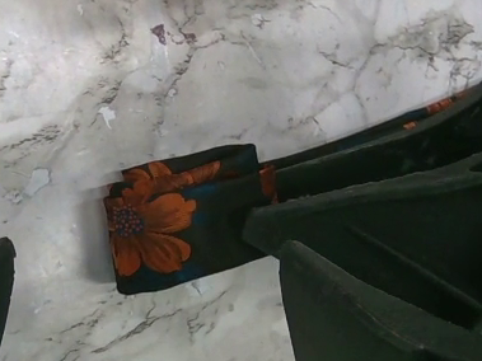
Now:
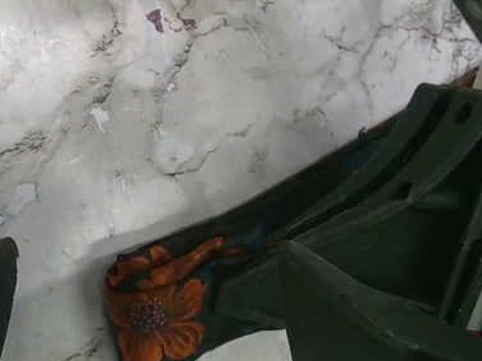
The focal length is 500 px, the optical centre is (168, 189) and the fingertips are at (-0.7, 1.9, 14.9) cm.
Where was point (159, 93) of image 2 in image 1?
[161, 97]
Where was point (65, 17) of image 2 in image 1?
[79, 29]
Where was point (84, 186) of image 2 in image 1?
[91, 174]
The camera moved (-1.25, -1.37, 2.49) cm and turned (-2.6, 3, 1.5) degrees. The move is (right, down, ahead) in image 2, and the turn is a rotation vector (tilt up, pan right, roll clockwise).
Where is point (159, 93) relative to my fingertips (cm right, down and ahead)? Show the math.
Match in image 1: (161, 97)
Lens distortion: small
Without the rotation = (161, 97) rotated by (2.6, -3, -1.5) degrees = (132, 74)
Shift in x = 132 - 159 = -27 px
Pixels from centre = 132 - 168 = -36 px
Depth = (focal length * move right - pixels from centre * move ahead) / shift = (500 * (-1.25) - (-36) * 2.49) / (-27) = (-625 - (-89.64)) / (-27) = -535.36 / (-27) = 19.8 cm
Right of the camera = (x - centre x) * depth / focal length = (159 - 168) * 19.8 / 500 = -0.4 cm
Down from the camera = (y - centre y) * depth / focal length = (93 - 189) * 19.8 / 500 = -3.8 cm
Offset = (right, down, depth) - fingertips = (-0.4, -3.8, 19.8) - (-0.7, 1.9, 14.9) = (0.3, -5.7, 4.9) cm
Would the fingertips close on that exact spot? no
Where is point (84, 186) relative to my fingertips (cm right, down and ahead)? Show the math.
Match in image 1: (91, 174)
Lens distortion: small
Without the rotation = (91, 174) rotated by (2.6, -3, -1.5) degrees = (63, 153)
Shift in y = 153 - 186 = -33 px
Pixels from centre = 153 - 189 = -36 px
Depth = (focal length * move down - pixels from centre * move ahead) / shift = (500 * (-1.37) - (-36) * 2.49) / (-33) = (-685 - (-89.64)) / (-33) = -595.36 / (-33) = 18.0 cm
Right of the camera = (x - centre x) * depth / focal length = (84 - 168) * 18.0 / 500 = -3.0 cm
Down from the camera = (y - centre y) * depth / focal length = (186 - 189) * 18.0 / 500 = -0.1 cm
Offset = (right, down, depth) - fingertips = (-3.0, -0.1, 18.0) - (-0.7, 1.9, 14.9) = (-2.3, -2.0, 3.1) cm
Would the fingertips close on that exact spot? no
